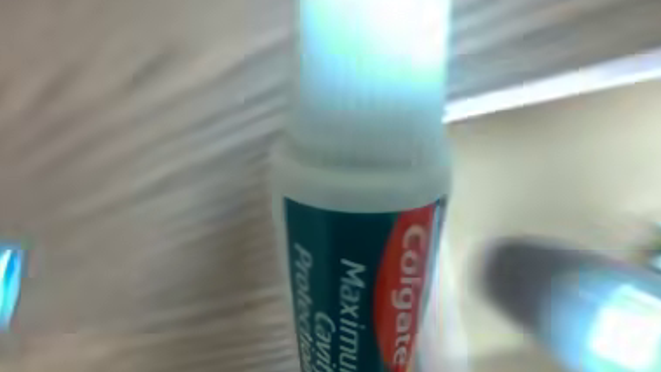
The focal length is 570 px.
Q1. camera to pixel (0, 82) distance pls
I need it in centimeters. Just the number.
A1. 26.6

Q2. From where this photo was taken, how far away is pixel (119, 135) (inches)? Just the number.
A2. 10.5

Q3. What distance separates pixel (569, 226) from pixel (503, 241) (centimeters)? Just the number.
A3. 3.4

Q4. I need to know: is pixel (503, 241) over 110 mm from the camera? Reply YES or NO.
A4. YES

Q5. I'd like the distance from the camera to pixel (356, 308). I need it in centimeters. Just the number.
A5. 6.1

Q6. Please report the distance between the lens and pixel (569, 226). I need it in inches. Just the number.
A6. 10.6

